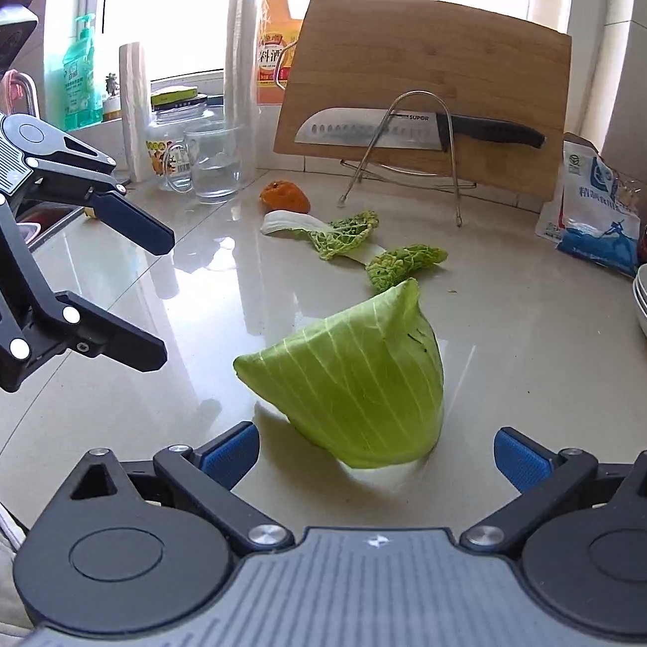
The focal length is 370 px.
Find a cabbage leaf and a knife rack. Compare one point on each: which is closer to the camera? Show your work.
Cabbage leaf: at (355, 383), depth ~ 15.3 cm
Knife rack: at (452, 136), depth ~ 37.2 cm
Comparison: 15.3 < 37.2
Closer: cabbage leaf
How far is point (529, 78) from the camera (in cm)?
34.7
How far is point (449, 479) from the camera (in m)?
0.19
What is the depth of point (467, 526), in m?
0.17
